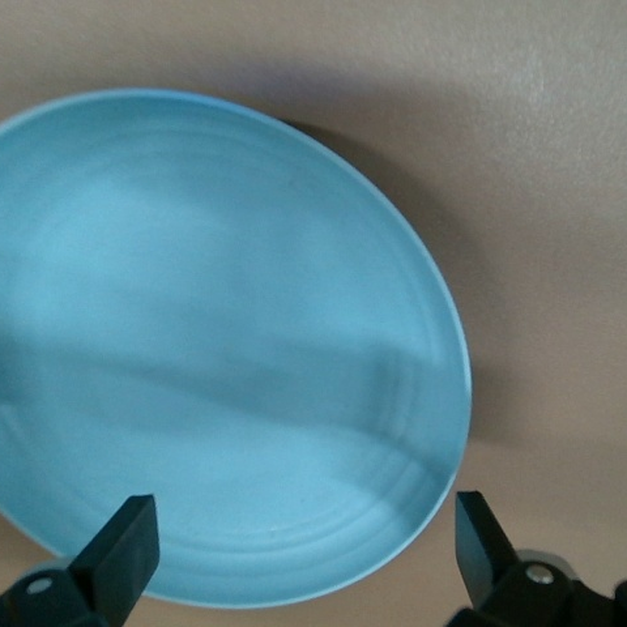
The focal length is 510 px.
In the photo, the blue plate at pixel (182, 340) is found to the left of the gripper.
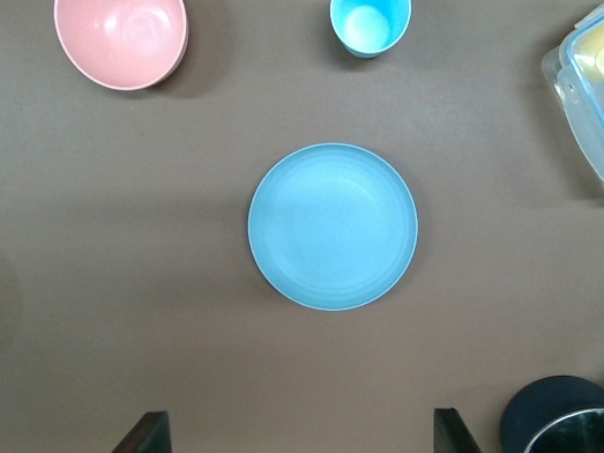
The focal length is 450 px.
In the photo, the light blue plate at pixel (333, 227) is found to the right of the gripper.
